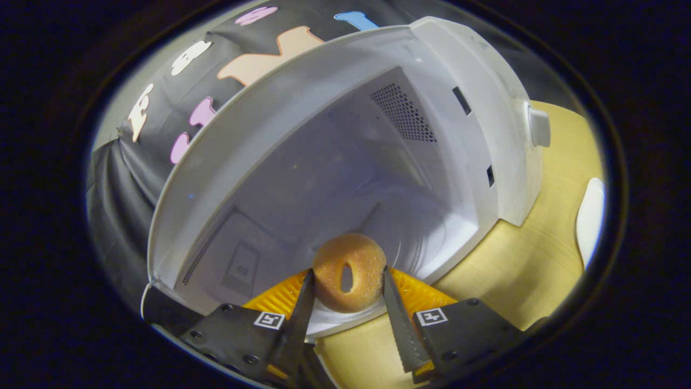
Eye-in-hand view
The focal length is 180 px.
Seen from the camera, of the surface at (474, 218) and the surface at (287, 242) the further one is the surface at (287, 242).
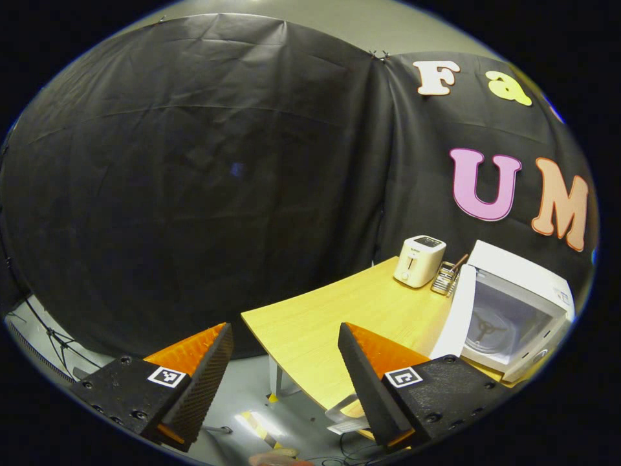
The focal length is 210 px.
Seen from the camera, of the surface at (374, 149) and the surface at (460, 228) the further one is the surface at (374, 149).
